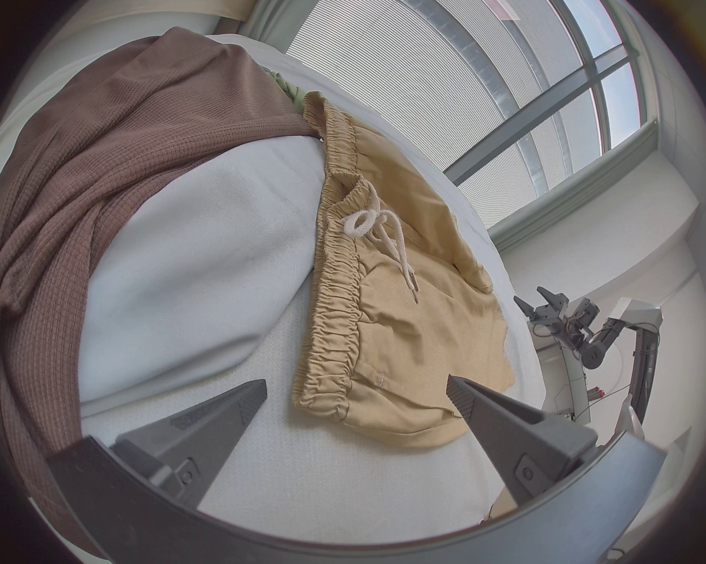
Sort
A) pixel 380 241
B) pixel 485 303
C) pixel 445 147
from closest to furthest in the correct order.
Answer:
pixel 380 241 < pixel 485 303 < pixel 445 147

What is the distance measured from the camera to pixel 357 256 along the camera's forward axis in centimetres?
14.9

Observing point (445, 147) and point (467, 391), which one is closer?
point (467, 391)

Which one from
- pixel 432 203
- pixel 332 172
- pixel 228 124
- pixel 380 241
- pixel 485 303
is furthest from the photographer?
pixel 485 303

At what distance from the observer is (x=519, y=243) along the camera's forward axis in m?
1.577

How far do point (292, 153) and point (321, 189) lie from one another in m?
0.038

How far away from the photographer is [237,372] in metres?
0.084

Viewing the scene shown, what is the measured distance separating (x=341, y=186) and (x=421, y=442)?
229mm

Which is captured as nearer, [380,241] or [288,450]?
[288,450]

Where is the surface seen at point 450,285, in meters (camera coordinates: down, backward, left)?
(0.005, -0.265, -0.142)

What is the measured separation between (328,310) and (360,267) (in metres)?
0.048

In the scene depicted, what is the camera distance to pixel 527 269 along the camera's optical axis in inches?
58.79

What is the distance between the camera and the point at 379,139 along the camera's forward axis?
16.9 centimetres

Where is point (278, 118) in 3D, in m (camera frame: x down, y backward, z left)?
(-0.142, -0.130, 0.065)

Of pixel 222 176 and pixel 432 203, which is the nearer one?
pixel 222 176

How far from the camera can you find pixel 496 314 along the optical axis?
392 mm

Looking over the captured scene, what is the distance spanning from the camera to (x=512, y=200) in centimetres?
131.6

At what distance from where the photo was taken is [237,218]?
88 mm

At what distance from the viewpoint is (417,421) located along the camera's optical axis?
12.0 centimetres

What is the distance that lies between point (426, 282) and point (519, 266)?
206.2 cm

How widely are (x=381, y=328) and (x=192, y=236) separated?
12.2 centimetres

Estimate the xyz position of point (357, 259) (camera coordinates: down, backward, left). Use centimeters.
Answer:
(-1.8, -14.8, -0.3)

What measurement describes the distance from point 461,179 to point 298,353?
5.319ft
